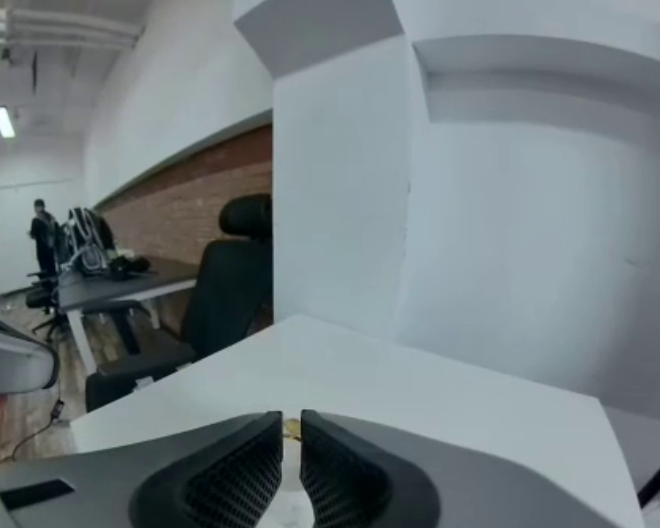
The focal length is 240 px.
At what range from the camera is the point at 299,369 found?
422mm

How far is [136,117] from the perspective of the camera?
128.2 centimetres

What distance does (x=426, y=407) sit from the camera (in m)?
0.341

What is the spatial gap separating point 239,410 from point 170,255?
1596 millimetres

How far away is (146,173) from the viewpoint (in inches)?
53.05

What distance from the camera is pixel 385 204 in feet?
1.723

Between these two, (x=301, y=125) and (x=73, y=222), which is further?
(x=73, y=222)

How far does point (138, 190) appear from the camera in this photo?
65.05 inches

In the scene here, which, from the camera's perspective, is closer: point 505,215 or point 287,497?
point 287,497

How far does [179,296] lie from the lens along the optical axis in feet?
5.261

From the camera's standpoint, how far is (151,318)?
1900mm

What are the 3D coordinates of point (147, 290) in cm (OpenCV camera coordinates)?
(-85.1, 10.9, 92.1)

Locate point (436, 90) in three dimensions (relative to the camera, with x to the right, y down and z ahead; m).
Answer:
(0.299, -0.471, 0.574)

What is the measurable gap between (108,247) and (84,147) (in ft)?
11.891

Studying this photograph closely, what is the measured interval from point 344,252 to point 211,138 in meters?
0.824

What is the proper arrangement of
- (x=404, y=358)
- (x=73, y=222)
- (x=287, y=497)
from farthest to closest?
(x=73, y=222) → (x=404, y=358) → (x=287, y=497)

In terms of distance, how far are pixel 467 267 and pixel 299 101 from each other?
62.4cm
